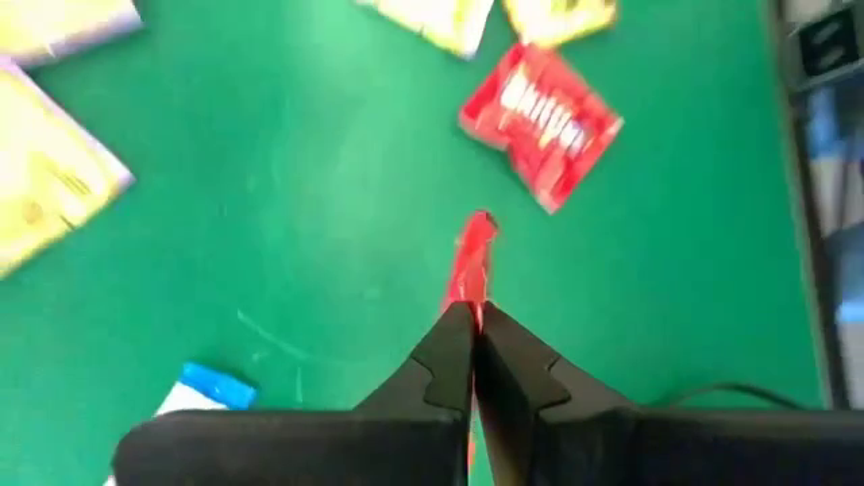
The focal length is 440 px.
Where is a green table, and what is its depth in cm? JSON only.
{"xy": [312, 230], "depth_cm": 22.7}
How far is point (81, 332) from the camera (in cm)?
19.6
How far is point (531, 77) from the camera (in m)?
0.258
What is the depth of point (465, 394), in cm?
6.2
